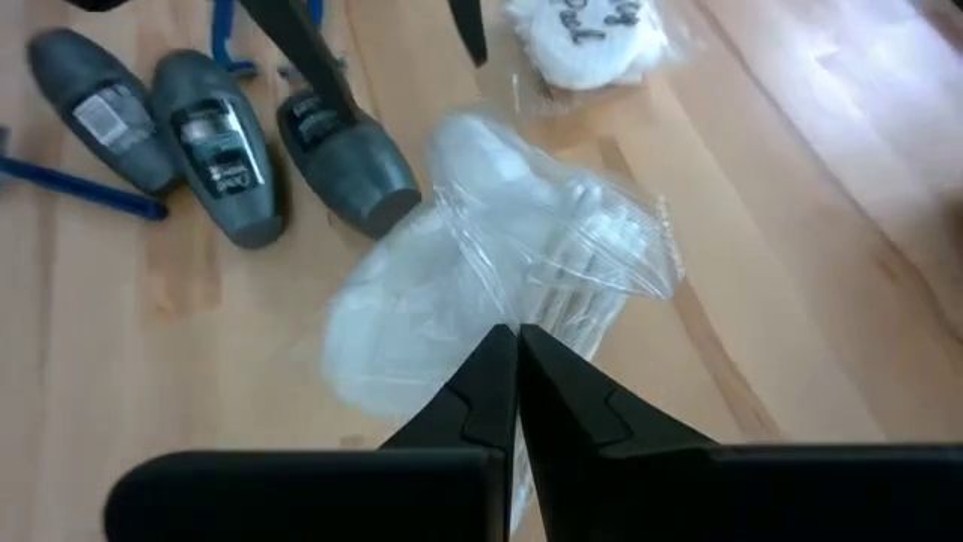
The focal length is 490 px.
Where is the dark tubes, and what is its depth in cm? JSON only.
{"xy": [211, 143], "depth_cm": 23.9}
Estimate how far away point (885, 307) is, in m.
0.220
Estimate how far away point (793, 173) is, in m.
0.251
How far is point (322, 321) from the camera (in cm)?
23.4
